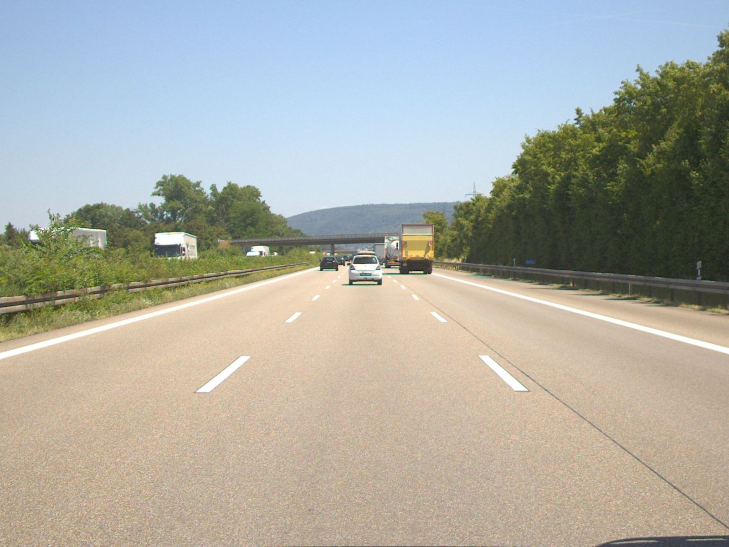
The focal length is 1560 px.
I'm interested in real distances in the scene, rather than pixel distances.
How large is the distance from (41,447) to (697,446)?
5.19 metres

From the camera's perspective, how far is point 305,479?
10613 mm

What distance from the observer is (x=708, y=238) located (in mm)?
57853

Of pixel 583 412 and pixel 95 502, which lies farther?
pixel 583 412

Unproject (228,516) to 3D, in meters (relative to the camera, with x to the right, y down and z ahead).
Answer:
(-0.79, 1.39, 9.01)

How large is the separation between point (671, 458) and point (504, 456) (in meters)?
1.25

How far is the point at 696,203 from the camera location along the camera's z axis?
59.3m

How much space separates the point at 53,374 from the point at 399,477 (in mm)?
10078

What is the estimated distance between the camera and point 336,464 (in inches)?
445

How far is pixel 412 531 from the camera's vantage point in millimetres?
8552

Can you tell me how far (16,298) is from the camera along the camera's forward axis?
29.5m

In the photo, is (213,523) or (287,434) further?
(287,434)

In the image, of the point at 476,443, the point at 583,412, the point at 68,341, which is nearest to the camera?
the point at 476,443

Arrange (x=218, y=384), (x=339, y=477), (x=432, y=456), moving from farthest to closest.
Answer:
1. (x=218, y=384)
2. (x=432, y=456)
3. (x=339, y=477)

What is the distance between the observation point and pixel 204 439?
1275cm

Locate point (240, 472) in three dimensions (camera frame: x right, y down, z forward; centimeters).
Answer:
(-86, 137, 1083)

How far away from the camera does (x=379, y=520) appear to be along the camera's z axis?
8.92m

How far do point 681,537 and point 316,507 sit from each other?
2.18 meters

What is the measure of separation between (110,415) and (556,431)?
4.23m

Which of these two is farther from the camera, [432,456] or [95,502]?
[432,456]

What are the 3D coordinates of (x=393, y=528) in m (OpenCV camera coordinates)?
(0.16, 1.41, 8.71)

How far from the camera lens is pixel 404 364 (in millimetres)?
20950

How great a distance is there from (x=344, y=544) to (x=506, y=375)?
11356mm
